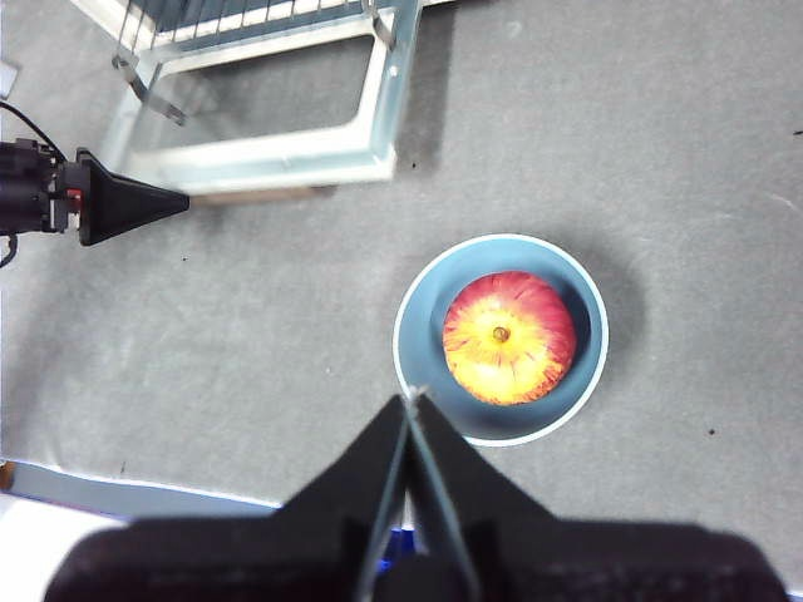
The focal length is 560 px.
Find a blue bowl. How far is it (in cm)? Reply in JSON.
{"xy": [483, 423], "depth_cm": 32.1}
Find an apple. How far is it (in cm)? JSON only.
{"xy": [508, 329], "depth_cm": 30.2}
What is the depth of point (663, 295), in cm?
34.0
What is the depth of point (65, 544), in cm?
45.0
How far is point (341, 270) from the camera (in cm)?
43.2
